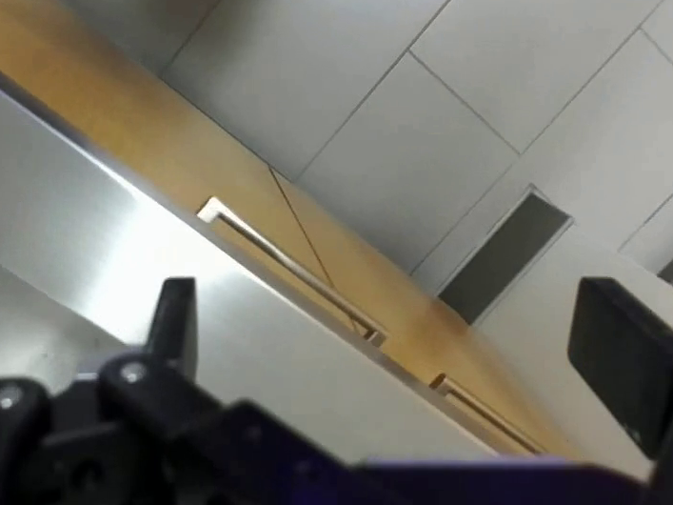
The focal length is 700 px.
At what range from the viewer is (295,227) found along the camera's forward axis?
33.06 inches

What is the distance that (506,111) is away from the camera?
1.349m

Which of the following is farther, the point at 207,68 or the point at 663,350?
the point at 207,68

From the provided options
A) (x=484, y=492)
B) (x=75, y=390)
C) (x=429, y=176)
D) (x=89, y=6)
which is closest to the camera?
(x=484, y=492)

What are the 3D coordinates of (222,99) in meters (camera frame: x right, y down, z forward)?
(-0.202, -0.270, 1.209)

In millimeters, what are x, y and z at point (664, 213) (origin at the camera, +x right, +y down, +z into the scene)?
(663, -81, 1519)

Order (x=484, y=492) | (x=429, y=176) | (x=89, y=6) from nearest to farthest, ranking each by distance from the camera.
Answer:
(x=484, y=492), (x=89, y=6), (x=429, y=176)

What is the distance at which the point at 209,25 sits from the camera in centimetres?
115.9

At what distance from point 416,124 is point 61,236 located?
1036 mm

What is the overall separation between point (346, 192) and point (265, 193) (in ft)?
1.508

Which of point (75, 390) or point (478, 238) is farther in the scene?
point (478, 238)

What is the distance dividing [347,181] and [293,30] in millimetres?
296

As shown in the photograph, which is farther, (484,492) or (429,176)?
(429,176)

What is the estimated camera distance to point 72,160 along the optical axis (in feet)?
1.091

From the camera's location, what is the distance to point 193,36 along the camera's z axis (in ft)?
3.808

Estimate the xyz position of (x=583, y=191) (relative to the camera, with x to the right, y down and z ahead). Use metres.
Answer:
(0.484, -0.123, 1.452)

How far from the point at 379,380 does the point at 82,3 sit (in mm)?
937

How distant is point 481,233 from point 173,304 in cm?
133.2

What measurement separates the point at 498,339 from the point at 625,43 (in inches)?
23.77

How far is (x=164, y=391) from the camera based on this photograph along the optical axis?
0.109 m

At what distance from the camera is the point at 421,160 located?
52.83 inches

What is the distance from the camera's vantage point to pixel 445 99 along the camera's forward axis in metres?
1.310

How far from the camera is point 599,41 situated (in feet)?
4.406
